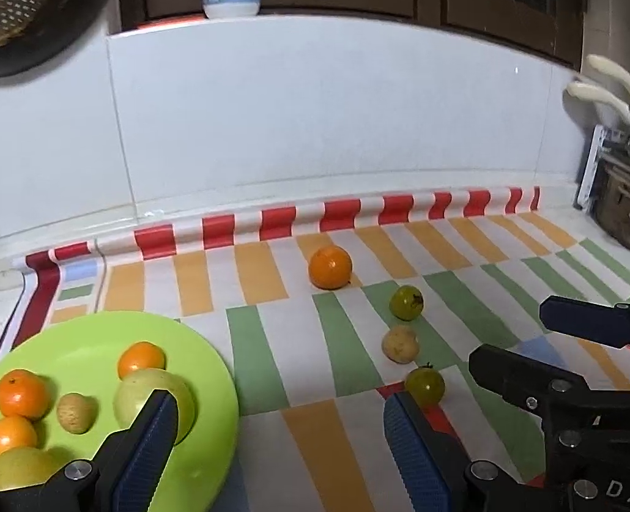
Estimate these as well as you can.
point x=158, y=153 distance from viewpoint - 35.7 centimeters.
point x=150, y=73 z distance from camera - 31.2 centimeters.
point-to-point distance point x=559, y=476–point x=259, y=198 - 38.9 centimeters.
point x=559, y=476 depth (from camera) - 7.3 centimeters.
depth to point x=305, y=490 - 18.3 centimeters.
